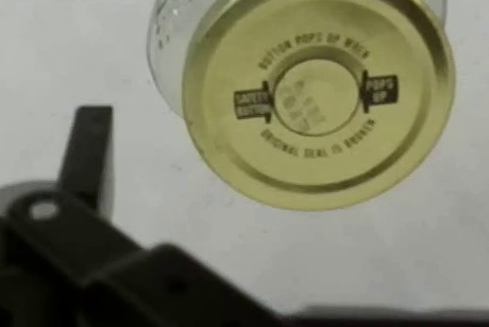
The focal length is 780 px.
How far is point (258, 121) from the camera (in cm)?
17.9
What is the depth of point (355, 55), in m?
0.176
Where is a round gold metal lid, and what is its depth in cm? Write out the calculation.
Position in the image: (317, 74)
Endpoints: (183, 83), (453, 83)
Size in the image = 453 - 183 = 270 px
Physical size ≈ 6.3 cm
Depth = focal length × physical size / size in the image = 780 × 6.3 / 270 = 18.2 cm
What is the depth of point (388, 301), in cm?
42.6
